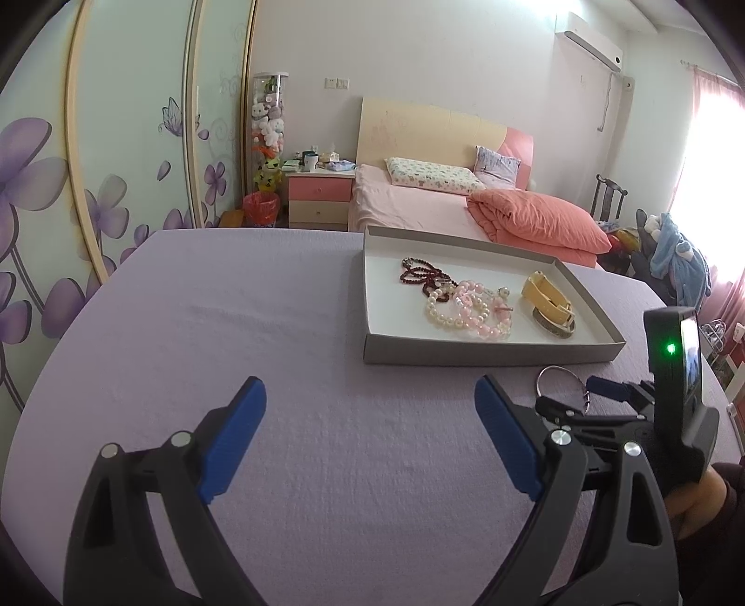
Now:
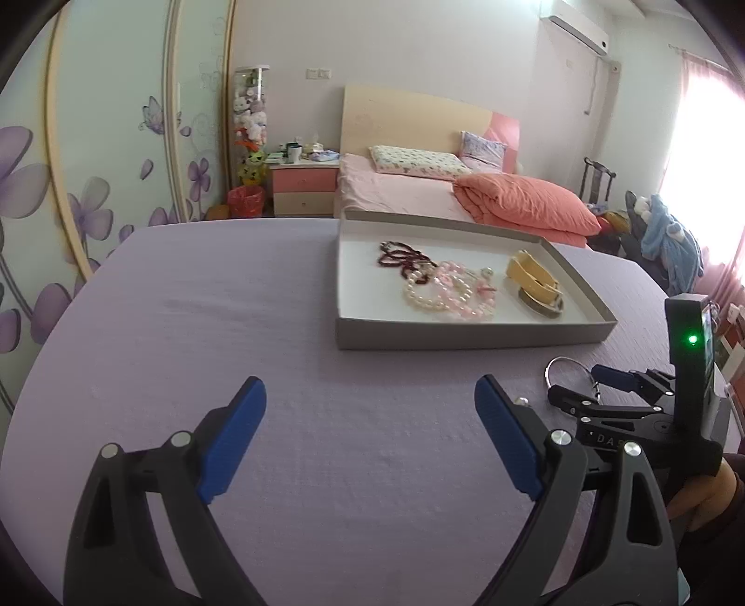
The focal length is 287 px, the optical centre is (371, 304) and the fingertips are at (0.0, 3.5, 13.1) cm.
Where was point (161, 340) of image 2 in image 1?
[186, 347]
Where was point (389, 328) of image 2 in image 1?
[415, 345]
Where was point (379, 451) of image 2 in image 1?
[402, 461]
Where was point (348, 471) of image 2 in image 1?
[374, 480]
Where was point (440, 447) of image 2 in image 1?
[458, 459]
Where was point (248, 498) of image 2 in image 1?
[276, 504]
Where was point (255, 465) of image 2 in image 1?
[285, 474]
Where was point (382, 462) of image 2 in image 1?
[405, 471]
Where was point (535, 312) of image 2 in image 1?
[548, 332]
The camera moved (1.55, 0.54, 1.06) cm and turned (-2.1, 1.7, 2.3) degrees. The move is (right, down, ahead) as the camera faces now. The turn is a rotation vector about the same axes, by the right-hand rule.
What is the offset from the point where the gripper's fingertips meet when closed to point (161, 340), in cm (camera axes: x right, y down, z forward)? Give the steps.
In image 1: (186, 347)
Lens distortion: too large to triangulate
Depth by eye ≈ 20.8 cm
Right of the camera ≈ -19.1 cm
Down from the camera ≈ 3.3 cm
From the fingertips = (right, down, depth) - fingertips = (-19.1, 3.3, 20.8) - (0.0, 3.5, 13.1) = (-19.1, -0.2, 7.7) cm
Between the fingers? no
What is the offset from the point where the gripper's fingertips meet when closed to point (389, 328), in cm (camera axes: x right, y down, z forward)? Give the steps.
In image 1: (415, 345)
Lens distortion: small
With the camera's turn undone = (415, 345) rotated by (2.1, -1.7, -2.3) degrees = (408, 333)
Shift in x = 408 - 389 = 19 px
Pixels from centre = 408 - 371 = 37 px
Depth = (focal length × move right - pixels from centre × move ahead) / shift = (287 × 1.55 - 37 × 1.06) / 19 = (444.85 - 39.22) / 19 = 405.63 / 19 = 21.3 cm
Right of the camera = (x - centre x) × depth / focal length = (389 - 371) × 21.3 / 287 = 1.3 cm
Down from the camera = (y - centre y) × depth / focal length = (328 - 304) × 21.3 / 287 = 1.8 cm
From the fingertips = (right, down, depth) - fingertips = (1.3, 1.8, 21.3) - (0.0, 3.5, 13.1) = (1.3, -1.7, 8.2) cm
Between the fingers? no
